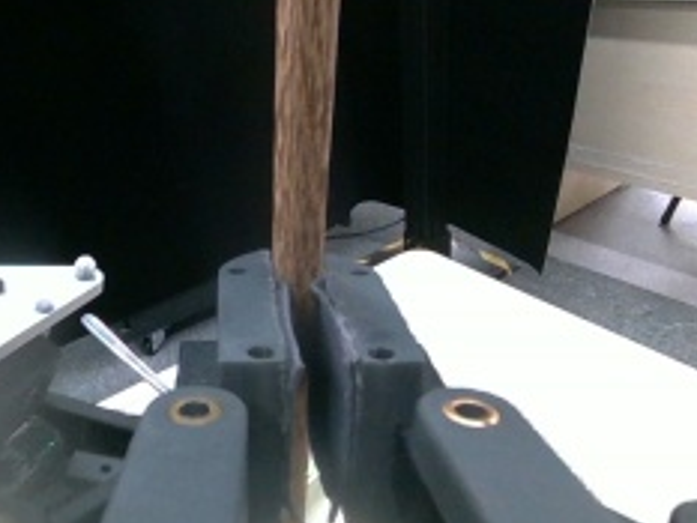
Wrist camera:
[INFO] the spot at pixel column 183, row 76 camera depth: 1.4 m
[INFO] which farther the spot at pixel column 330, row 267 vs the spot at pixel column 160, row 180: the spot at pixel column 160, row 180
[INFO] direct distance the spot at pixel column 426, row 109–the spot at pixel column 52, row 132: 0.9 m
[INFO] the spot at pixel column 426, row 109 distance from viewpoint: 1.6 m
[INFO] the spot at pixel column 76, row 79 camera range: 1.2 m
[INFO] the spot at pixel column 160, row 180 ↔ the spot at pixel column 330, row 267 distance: 1.4 m
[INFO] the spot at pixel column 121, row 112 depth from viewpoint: 1.3 m
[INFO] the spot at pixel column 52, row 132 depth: 1.2 m
